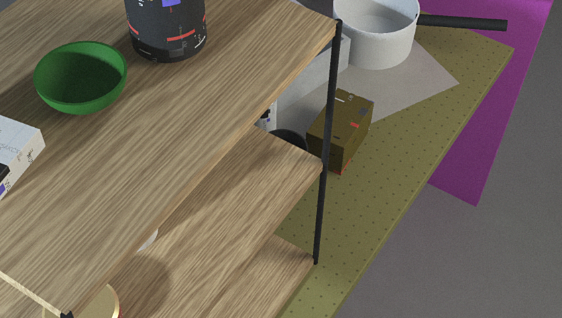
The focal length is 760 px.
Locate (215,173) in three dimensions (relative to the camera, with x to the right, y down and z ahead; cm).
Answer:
(-8.7, 2.0, 100.7)

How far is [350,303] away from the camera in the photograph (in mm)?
2036

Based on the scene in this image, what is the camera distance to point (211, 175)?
100.5cm

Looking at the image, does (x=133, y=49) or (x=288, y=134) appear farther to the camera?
(x=288, y=134)

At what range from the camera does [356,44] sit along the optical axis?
4.820ft

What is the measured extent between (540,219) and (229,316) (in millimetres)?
1365

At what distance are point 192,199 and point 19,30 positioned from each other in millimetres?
301

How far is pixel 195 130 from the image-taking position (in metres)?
0.731

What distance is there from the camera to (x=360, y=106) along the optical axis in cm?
134.0

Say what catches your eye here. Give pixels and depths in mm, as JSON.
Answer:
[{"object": "pot", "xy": [391, 20], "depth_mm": 1599}, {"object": "bowl", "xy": [81, 77], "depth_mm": 768}, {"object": "box", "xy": [343, 130], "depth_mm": 1303}]

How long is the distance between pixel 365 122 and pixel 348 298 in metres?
0.825

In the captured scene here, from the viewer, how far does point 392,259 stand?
212.5 centimetres

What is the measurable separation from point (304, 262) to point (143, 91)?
1.739 feet

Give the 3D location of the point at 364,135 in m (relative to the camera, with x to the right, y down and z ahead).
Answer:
(0.152, -0.043, 1.382)

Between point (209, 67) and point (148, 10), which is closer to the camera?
point (148, 10)

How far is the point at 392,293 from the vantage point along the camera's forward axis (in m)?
2.057

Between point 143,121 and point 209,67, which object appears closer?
point 143,121

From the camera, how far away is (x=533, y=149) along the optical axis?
7.843ft
